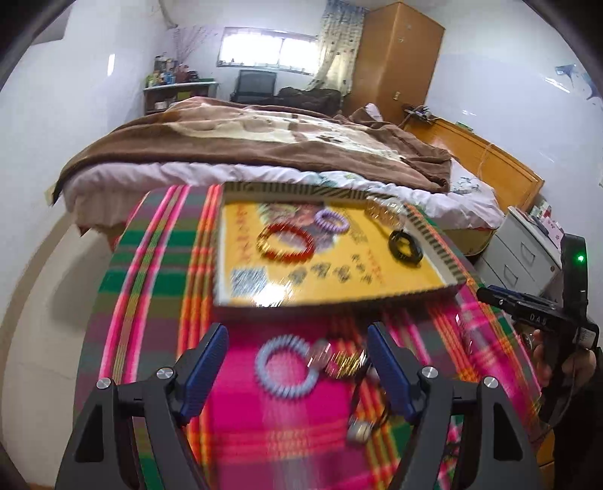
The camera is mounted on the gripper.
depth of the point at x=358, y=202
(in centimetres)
41.1 centimetres from the camera.

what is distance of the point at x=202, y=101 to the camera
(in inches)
Estimated at 51.1 inches.

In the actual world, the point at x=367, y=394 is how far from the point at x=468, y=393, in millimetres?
About 132 millimetres, straight-line.

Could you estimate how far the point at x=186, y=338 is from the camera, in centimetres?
Around 18.1 centimetres.

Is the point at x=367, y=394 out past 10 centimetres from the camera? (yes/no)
Yes

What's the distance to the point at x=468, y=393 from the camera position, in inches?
It's 2.4 inches away.

